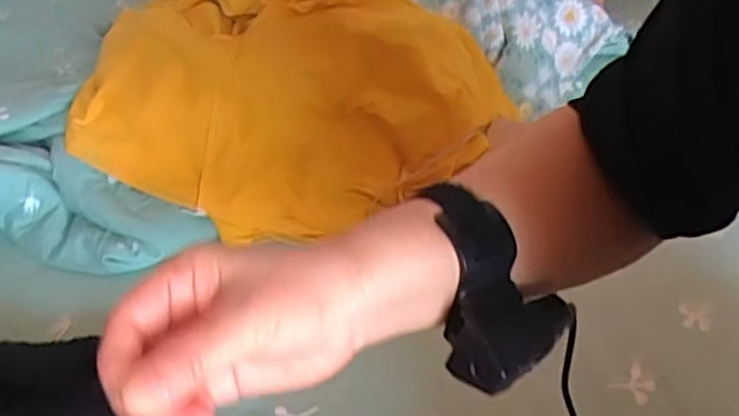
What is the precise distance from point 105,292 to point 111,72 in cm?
25.3

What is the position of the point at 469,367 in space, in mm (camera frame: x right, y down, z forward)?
(47, 75, 327)

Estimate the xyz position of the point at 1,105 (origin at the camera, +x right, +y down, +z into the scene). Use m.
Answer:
(-0.421, -0.117, 0.742)

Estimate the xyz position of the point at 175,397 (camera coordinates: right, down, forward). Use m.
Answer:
(-0.074, 0.072, 0.256)

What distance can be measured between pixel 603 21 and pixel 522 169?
0.59 meters

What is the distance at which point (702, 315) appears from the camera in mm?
666

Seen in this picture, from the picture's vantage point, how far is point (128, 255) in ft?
2.19

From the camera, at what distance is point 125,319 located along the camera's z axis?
0.27 meters

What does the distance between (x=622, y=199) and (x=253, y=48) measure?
497 mm

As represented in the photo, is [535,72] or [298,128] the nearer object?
[298,128]

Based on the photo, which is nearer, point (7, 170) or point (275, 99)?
point (7, 170)

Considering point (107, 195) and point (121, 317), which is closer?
point (121, 317)

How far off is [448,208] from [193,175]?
0.43 metres

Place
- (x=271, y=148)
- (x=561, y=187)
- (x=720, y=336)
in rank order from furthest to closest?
(x=271, y=148) > (x=720, y=336) > (x=561, y=187)

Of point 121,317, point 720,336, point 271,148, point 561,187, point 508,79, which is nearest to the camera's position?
point 121,317

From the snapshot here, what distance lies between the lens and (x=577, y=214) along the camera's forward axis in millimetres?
383

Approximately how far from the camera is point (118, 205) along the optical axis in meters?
0.69

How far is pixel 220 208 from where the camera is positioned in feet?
2.33

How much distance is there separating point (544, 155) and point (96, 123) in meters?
0.52

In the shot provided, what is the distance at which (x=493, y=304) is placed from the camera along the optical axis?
0.34 meters

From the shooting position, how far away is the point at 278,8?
0.79m

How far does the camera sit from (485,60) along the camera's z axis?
838mm

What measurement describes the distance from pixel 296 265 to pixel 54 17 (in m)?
0.92
